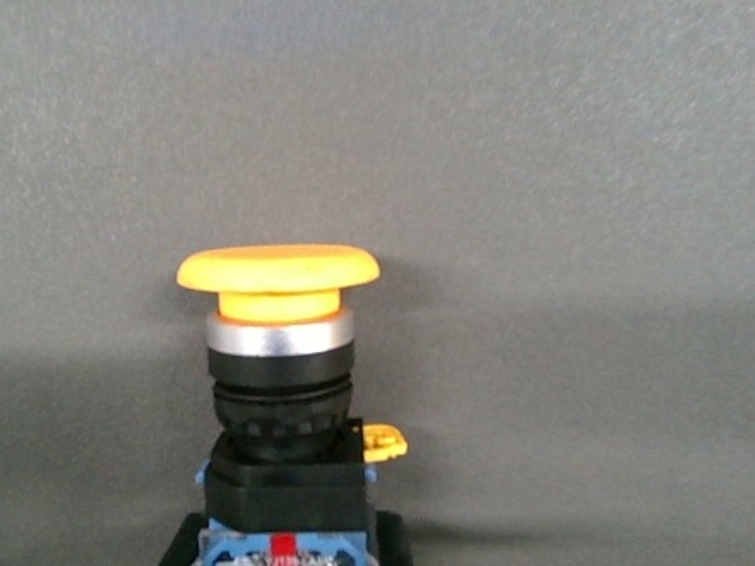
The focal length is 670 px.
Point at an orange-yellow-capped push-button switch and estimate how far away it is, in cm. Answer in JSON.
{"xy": [267, 283], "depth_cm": 12.4}
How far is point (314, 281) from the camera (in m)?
0.125
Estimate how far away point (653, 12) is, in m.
0.141
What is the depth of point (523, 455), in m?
0.157
